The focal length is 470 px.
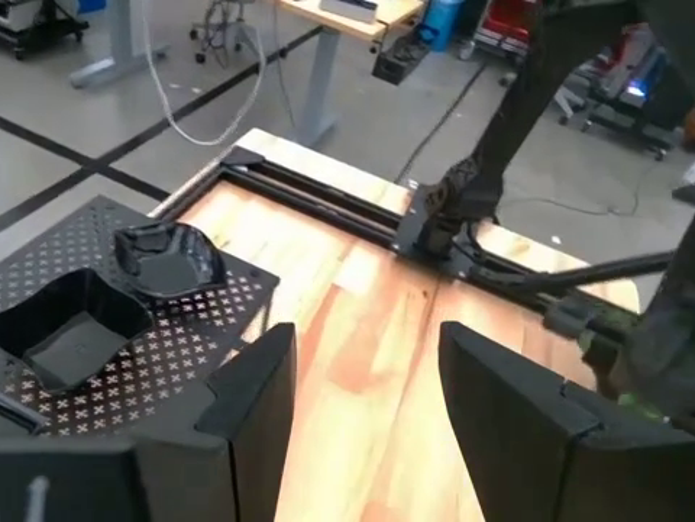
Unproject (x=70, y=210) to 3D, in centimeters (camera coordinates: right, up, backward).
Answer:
(-108.8, 19.6, -178.3)

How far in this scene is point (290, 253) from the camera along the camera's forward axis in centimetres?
68.8

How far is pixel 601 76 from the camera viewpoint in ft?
11.704

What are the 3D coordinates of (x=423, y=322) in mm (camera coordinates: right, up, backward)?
(104, -85, -652)

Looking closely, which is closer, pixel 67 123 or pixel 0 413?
pixel 0 413

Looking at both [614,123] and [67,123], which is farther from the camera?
[614,123]

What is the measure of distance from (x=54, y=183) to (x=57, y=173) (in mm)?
72

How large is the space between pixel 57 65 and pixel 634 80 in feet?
12.415

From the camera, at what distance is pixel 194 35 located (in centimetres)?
316.0

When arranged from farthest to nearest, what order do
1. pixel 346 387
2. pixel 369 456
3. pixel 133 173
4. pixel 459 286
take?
pixel 133 173 > pixel 459 286 > pixel 346 387 > pixel 369 456

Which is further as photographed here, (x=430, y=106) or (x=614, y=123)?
(x=614, y=123)

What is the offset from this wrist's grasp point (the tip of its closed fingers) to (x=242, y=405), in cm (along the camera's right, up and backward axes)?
(-2.0, 0.0, 4.4)

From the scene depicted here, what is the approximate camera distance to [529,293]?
70.9 centimetres

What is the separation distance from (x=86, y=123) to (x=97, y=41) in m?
0.953

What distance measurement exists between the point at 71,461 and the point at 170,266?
16.35 inches

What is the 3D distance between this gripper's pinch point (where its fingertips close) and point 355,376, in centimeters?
47.0

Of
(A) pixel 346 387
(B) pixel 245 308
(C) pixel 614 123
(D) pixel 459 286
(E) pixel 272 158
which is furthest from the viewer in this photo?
(C) pixel 614 123

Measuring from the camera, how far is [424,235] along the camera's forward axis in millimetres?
722

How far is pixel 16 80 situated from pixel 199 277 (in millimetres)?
2625

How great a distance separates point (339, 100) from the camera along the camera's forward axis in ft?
9.783

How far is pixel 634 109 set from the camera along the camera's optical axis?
3.502m

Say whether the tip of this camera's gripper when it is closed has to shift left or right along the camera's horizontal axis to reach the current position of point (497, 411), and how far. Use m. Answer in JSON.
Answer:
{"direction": "right", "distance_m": 0.019}

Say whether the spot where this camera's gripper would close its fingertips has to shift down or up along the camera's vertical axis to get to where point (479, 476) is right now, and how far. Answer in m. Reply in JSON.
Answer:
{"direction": "down", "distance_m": 0.019}

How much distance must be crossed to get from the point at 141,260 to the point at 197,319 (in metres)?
0.074

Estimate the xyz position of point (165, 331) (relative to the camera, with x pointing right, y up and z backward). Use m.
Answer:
(-0.154, -0.059, -0.389)

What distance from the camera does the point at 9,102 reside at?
217.4 cm

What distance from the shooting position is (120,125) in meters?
2.264
